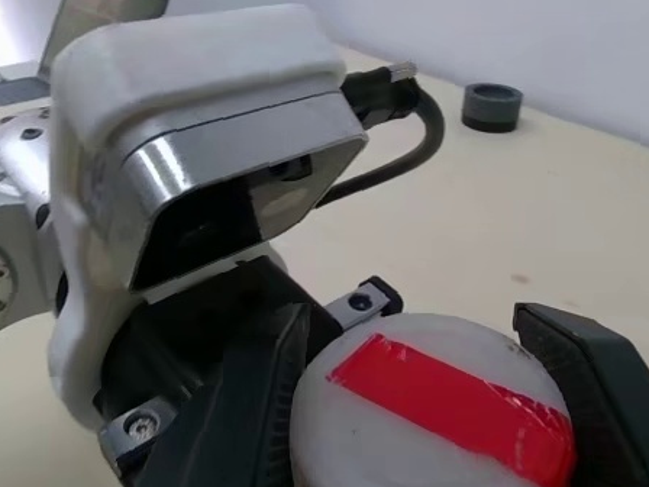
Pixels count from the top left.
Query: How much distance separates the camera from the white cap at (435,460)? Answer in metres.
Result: Maybe 0.071m.
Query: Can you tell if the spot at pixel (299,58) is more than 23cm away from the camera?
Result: No.
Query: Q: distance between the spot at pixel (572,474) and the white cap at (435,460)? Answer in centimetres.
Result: Roughly 1.9cm.
